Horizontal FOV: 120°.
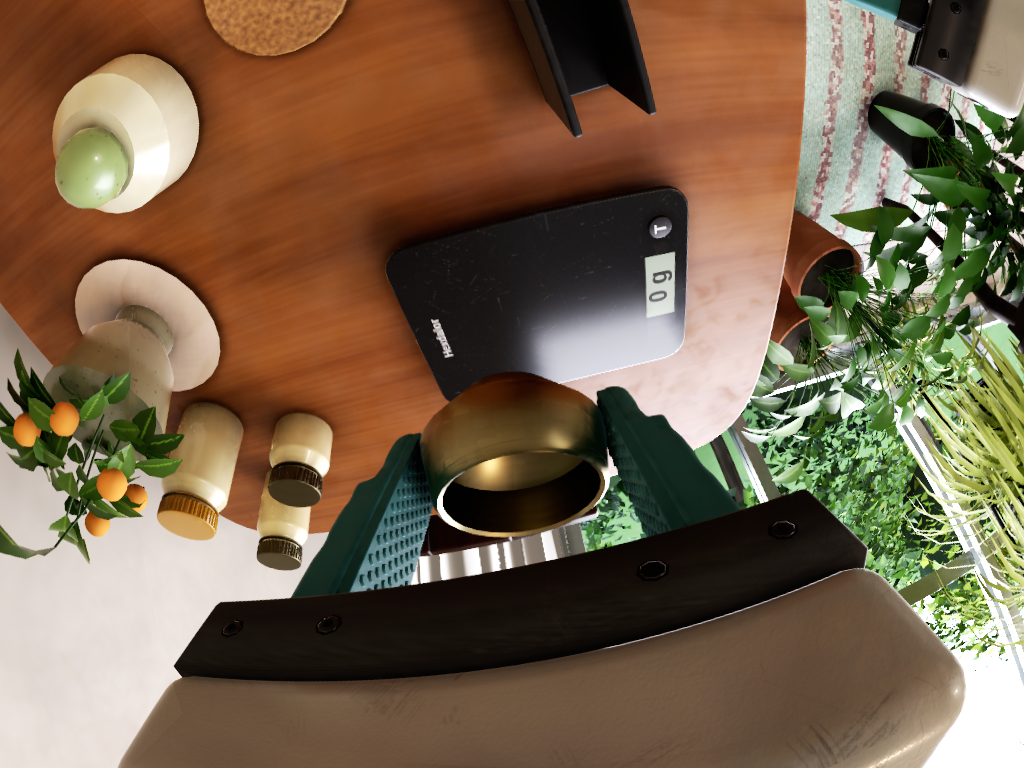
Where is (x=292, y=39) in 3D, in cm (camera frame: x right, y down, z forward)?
(-12.4, -19.5, 20.8)

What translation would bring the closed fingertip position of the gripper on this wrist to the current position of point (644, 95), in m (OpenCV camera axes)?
(0.063, -0.162, 0.018)

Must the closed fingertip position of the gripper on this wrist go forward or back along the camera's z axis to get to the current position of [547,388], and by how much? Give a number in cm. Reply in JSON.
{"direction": "back", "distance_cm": 3.3}

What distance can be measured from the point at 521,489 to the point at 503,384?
6.5 centimetres

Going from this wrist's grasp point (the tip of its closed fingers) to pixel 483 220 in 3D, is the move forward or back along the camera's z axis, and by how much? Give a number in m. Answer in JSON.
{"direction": "forward", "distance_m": 0.141}

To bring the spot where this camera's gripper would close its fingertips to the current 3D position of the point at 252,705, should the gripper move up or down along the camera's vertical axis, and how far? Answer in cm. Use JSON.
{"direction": "down", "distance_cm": 2.2}

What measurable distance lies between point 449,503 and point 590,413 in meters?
0.061

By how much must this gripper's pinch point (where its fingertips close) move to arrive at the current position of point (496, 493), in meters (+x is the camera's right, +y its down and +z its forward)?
(-0.007, 0.023, 0.011)

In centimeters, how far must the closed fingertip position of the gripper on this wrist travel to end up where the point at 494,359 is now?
22.0

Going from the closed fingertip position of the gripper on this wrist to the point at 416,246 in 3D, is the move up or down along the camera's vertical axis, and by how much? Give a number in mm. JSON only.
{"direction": "up", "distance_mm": 114}

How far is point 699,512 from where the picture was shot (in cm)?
8.9

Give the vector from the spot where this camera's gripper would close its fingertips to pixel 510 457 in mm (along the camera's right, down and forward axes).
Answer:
(-2, 9, 14)

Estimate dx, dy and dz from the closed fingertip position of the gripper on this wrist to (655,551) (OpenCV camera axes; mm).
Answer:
(20, 4, -117)

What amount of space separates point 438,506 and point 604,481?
0.056 metres

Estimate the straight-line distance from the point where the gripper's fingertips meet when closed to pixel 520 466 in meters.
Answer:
0.019

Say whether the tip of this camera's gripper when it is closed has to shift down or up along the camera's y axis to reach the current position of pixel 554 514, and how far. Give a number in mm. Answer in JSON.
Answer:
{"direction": "down", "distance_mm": 29}

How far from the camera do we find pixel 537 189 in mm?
313

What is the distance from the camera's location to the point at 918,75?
83.6cm

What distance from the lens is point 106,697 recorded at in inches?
13.32

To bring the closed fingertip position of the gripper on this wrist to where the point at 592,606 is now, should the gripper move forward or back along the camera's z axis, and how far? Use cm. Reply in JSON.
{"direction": "back", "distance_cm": 12.4}
